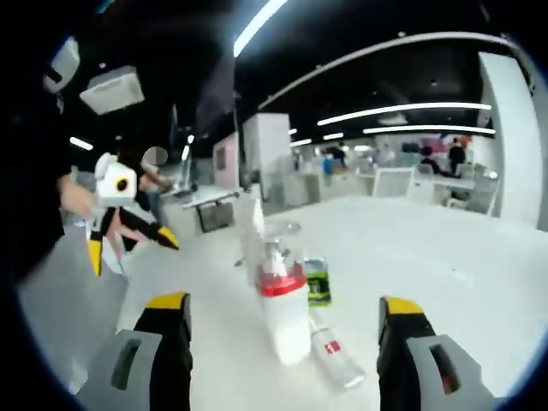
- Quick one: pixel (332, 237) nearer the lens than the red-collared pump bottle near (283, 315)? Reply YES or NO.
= NO.
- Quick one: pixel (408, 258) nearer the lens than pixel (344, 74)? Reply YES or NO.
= YES.
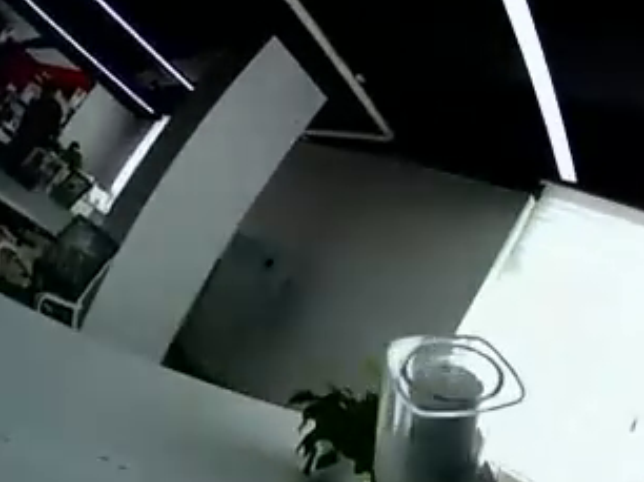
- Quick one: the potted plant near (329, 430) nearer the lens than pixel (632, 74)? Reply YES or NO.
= YES.
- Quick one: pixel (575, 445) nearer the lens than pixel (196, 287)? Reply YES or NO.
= YES.
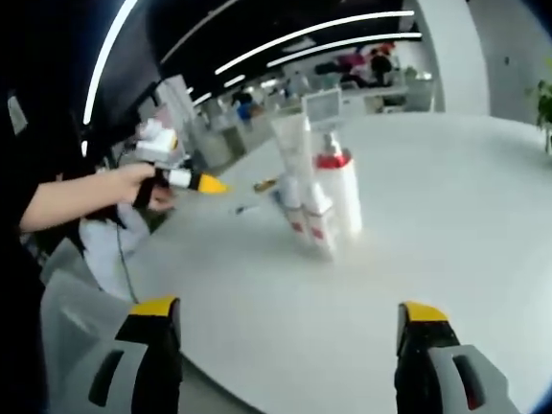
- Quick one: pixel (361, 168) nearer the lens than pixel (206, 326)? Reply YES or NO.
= NO.
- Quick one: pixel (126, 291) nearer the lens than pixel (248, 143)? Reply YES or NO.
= YES.
